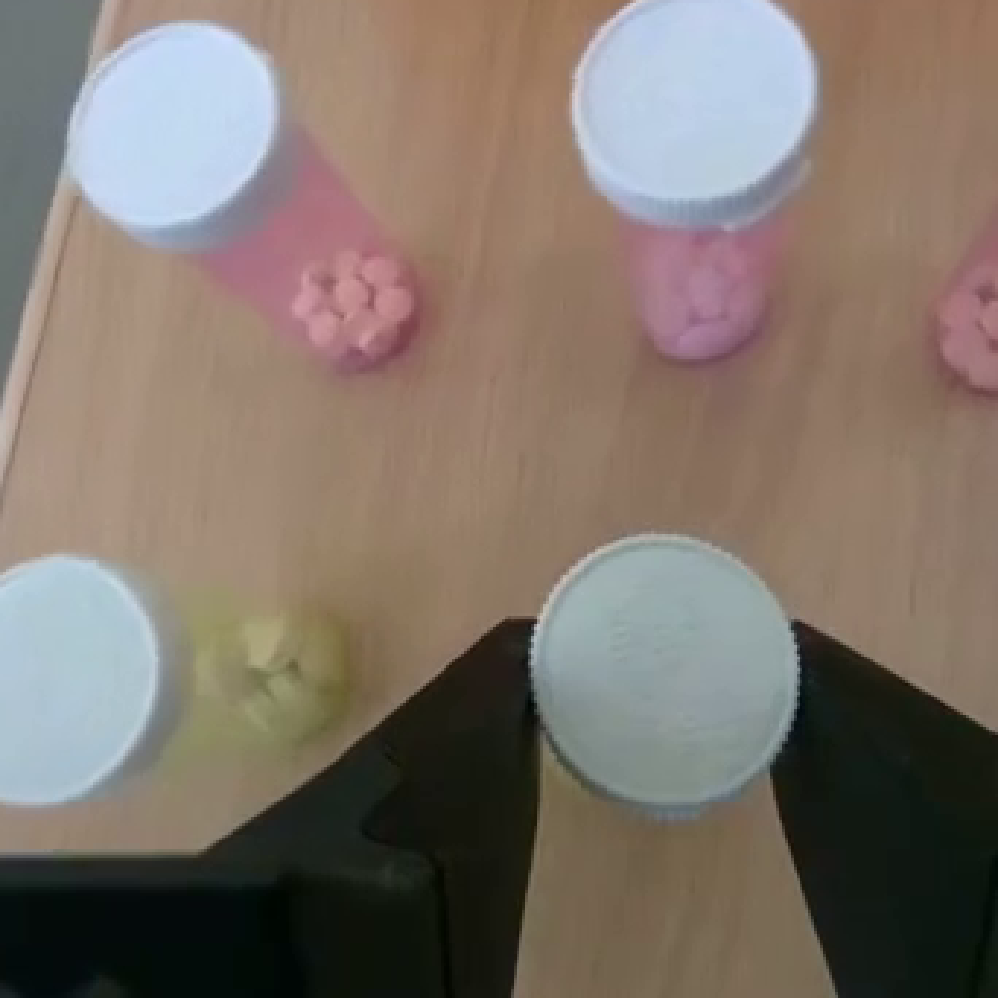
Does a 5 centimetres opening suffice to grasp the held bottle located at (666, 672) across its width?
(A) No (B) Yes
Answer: B
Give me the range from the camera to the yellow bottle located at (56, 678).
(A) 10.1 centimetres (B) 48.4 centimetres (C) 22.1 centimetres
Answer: A
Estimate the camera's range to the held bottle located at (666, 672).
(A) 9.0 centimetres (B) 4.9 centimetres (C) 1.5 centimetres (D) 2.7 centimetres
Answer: A
